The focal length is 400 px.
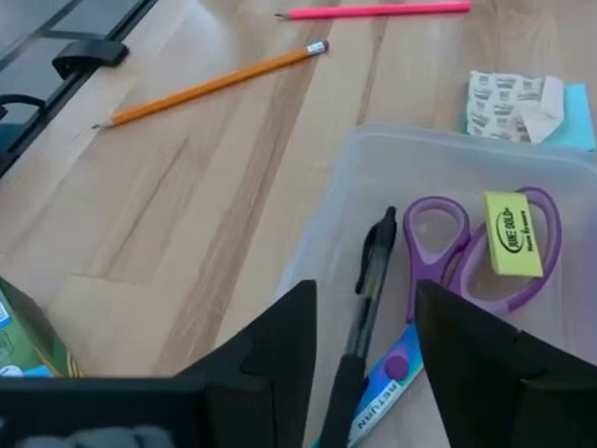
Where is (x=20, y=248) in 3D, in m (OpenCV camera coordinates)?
(-0.159, 0.014, 0.241)

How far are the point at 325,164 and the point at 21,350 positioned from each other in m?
0.18

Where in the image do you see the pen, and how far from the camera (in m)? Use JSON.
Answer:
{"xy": [370, 280], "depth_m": 0.192}

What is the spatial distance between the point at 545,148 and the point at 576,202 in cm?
3.1

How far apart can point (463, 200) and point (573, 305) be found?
0.07m

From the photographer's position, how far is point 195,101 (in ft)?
1.00

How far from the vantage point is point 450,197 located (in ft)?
0.71

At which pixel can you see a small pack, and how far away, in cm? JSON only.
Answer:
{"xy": [521, 102], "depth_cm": 24.2}

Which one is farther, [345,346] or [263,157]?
[263,157]

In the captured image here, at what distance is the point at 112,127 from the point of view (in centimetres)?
29.7

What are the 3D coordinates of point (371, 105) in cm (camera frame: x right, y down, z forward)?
(5.2, -8.4, 28.1)

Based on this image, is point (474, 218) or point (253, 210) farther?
point (253, 210)

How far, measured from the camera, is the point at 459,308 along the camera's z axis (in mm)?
83

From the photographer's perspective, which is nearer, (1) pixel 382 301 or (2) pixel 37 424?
(2) pixel 37 424

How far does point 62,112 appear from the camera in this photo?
0.31 metres

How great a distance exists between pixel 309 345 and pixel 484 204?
148 millimetres

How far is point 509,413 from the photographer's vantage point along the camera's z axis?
5.9 cm

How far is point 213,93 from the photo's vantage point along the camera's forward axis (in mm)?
308

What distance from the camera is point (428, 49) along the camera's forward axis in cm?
31.4
